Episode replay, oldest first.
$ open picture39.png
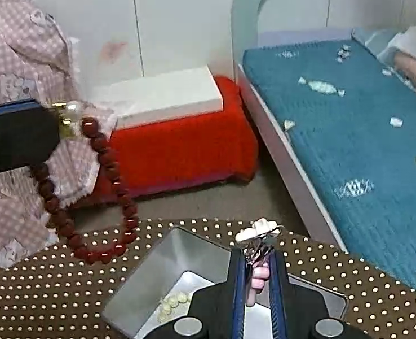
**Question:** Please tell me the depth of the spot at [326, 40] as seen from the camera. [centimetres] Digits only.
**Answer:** 140.6

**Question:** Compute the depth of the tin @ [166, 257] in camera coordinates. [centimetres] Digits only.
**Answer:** 27.1

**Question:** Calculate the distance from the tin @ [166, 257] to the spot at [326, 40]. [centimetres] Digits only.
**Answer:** 141.5

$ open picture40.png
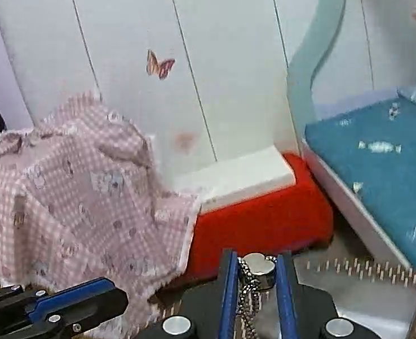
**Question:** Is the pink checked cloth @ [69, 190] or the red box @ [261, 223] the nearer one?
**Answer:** pink checked cloth

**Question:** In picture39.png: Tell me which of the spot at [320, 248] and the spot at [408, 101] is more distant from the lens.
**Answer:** spot at [408, 101]

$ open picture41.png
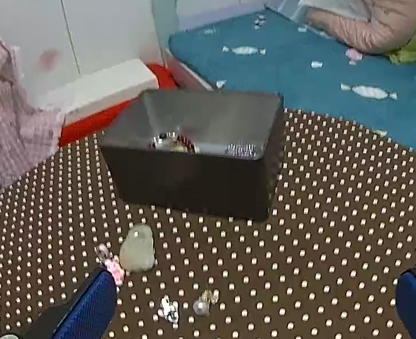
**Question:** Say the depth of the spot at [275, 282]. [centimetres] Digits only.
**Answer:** 24.0

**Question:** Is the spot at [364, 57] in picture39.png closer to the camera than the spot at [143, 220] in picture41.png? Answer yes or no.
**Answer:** no

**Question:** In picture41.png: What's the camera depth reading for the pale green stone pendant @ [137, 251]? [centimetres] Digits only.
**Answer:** 27.2

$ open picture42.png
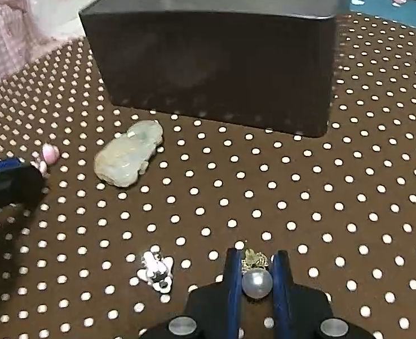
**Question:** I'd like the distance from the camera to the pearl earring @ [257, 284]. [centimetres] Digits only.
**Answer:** 12.4

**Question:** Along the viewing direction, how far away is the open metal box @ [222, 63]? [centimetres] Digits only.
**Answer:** 16.8

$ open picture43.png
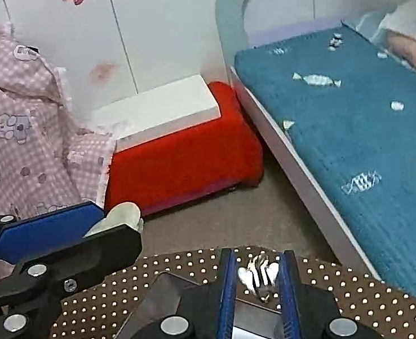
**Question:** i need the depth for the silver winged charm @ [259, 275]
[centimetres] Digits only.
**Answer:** 29.4

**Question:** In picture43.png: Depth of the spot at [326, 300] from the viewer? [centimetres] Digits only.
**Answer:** 9.0

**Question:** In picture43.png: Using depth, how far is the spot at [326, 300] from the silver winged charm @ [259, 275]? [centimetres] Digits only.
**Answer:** 21.1

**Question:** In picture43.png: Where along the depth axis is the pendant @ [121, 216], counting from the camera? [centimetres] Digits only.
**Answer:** 15.2

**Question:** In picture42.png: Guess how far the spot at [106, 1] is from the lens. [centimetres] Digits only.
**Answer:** 19.0

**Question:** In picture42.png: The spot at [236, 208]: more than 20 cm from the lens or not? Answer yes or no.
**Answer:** no

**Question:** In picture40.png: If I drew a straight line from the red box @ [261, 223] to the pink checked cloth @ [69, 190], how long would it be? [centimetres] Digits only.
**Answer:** 72.5

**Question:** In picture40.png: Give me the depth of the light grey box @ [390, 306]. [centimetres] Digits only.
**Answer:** 26.5

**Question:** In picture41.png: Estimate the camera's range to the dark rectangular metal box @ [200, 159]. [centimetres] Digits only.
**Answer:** 25.8

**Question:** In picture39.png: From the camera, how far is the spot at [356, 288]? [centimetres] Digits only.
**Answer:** 27.7

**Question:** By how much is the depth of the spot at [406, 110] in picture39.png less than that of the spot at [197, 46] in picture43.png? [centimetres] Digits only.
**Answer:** 35.8

